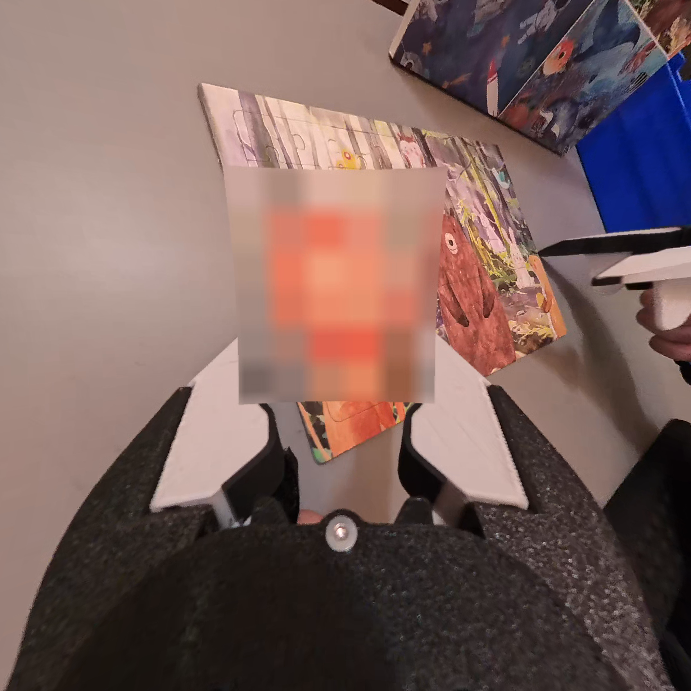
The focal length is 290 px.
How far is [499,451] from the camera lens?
0.071 metres

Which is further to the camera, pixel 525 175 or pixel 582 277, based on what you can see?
pixel 582 277

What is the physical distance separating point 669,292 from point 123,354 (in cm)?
33.1

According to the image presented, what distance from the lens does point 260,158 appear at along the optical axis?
0.554 ft

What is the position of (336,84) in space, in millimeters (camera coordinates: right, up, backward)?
(-7, 191, -212)

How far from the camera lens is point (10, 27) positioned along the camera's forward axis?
0.123 m

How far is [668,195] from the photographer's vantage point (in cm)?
36.2

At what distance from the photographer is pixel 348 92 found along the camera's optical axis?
0.712ft

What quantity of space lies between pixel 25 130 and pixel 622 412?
1.717 ft

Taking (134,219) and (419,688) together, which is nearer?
(419,688)

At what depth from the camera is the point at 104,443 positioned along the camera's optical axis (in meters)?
0.111

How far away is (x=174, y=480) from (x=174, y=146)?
16.2 cm

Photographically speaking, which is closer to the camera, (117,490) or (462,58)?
(117,490)

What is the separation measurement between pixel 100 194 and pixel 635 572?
444mm

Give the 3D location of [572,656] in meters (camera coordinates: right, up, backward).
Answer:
(0.031, -0.042, -0.039)

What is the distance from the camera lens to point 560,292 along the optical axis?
0.317 metres

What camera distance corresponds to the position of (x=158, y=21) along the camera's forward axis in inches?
6.11

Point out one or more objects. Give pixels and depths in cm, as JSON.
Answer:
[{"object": "illustrated box", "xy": [523, 64], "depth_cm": 27.9}]
